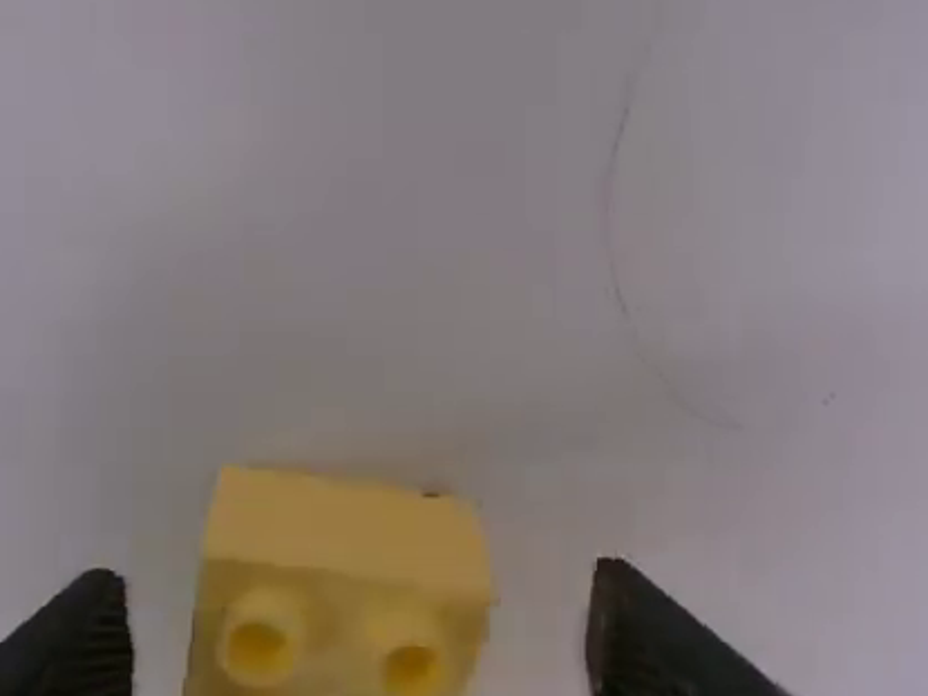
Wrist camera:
Need the vertical delta between the gripper's pointing axis and the block in tool coordinates. Use a full sentence.
Looking through the wrist camera, the vertical separation between the gripper's forward line and the block is 9 millimeters up.
